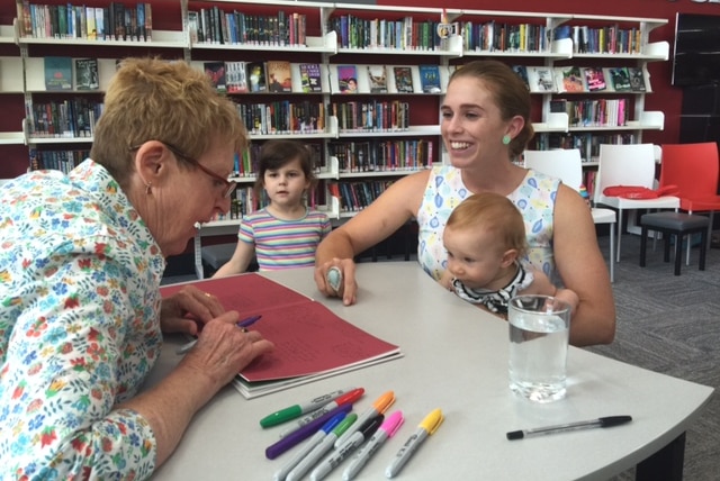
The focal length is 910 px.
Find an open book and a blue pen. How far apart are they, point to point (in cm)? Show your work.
Open book: pixel (291, 334), depth ~ 124.8 cm
Blue pen: pixel (237, 324), depth ~ 128.3 cm
Gap across the image ~ 7.9 cm
Depth gap = 128.3 - 124.8 = 3.5 cm
Total distance = sqrt(gap across the image**2 + depth gap**2) = sqrt(7.9**2 + 3.5**2) = 8.6 cm
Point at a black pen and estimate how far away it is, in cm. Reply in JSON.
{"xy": [570, 426], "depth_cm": 99.1}
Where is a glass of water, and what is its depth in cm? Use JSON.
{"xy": [538, 346], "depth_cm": 107.9}
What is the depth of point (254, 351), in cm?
112.7
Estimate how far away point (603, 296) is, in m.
1.493
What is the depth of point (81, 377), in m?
0.873
